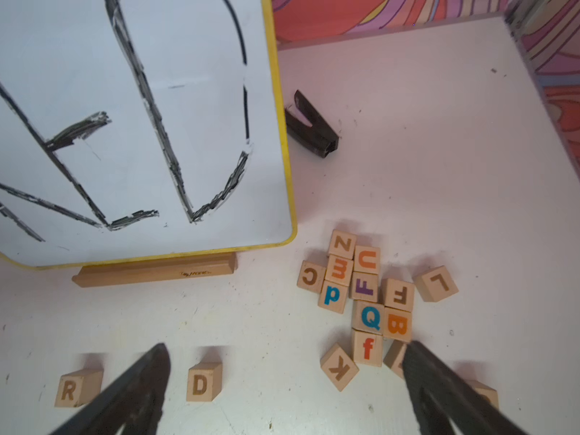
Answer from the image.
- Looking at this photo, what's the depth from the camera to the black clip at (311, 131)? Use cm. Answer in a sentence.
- Looking through the camera, the black clip at (311, 131) is about 36.1 cm away.
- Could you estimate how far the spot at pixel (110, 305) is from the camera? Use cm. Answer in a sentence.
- Seen from the camera, the spot at pixel (110, 305) lies at a depth of 33.7 cm.
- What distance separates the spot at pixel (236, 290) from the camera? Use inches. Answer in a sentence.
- The spot at pixel (236, 290) has a depth from the camera of 12.9 in.
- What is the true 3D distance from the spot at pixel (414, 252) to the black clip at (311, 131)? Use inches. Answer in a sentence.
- A straight line from the spot at pixel (414, 252) to the black clip at (311, 131) would be 8.4 in long.
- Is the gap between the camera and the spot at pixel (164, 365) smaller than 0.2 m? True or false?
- True
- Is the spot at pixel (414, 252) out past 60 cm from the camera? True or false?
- False
